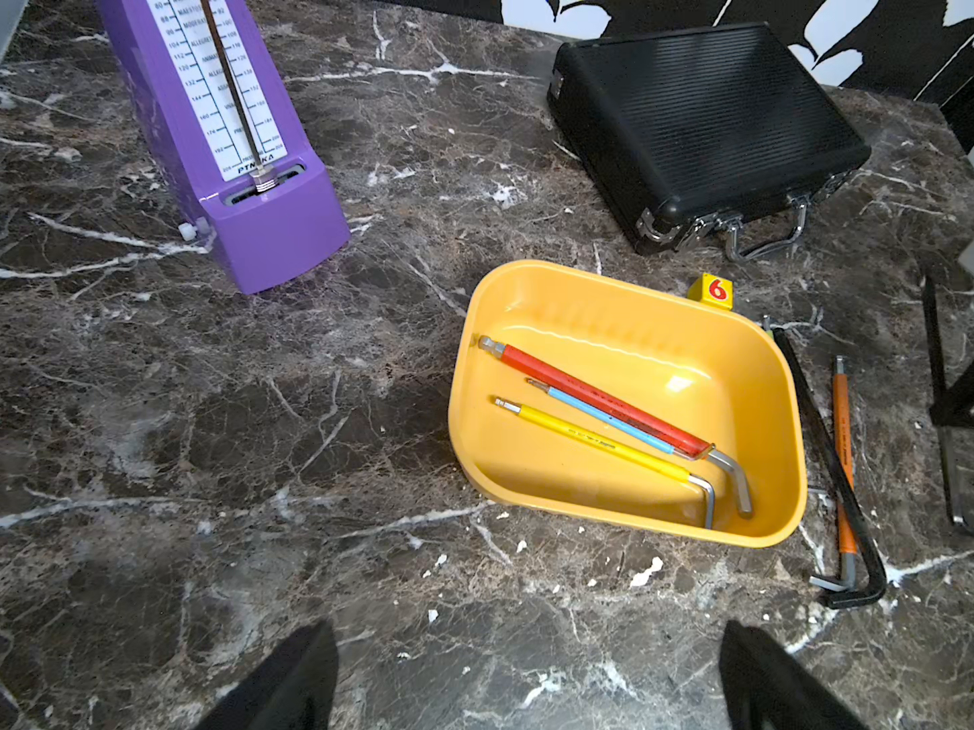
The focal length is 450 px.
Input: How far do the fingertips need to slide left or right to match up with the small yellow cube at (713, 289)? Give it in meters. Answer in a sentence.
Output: For the fingers to line up with the small yellow cube at (713, 289), the hand should shift 0.154 meters to the right.
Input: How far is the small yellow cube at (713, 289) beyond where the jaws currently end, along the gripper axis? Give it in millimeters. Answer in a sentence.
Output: In the gripper's forward direction, the gap from the tips to the small yellow cube at (713, 289) measures 323 millimeters.
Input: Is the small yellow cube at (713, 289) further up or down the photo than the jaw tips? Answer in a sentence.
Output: The small yellow cube at (713, 289) is further up in the photo.
